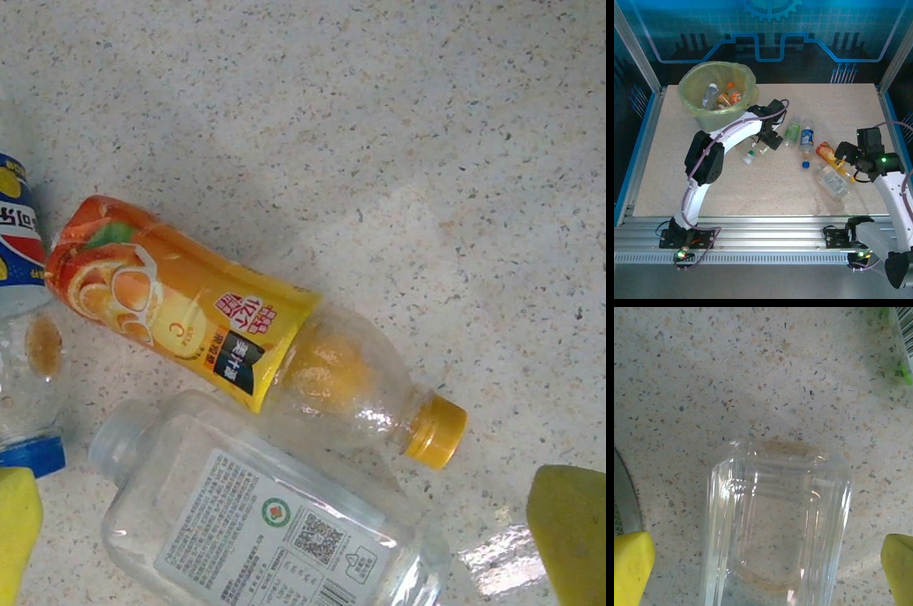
Q: Quick one: lateral offset from the jaws to the orange-labelled bottle located at (185, 316) (centimeters)? Number only. Use signs: + is right.
A: -4.1
Q: How far back from the lens is the orange-labelled bottle located at (185, 316) (centimeters)? Number only.
A: 21.7
